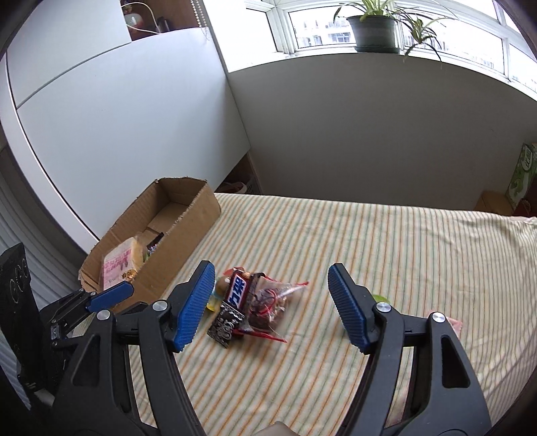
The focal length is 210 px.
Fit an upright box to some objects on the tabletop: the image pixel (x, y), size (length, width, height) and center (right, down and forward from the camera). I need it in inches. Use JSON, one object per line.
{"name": "clear plastic snack bag", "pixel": [266, 307], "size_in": [2.9, 1.8, 1.3], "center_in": [0.1, 3.5, 7.5]}

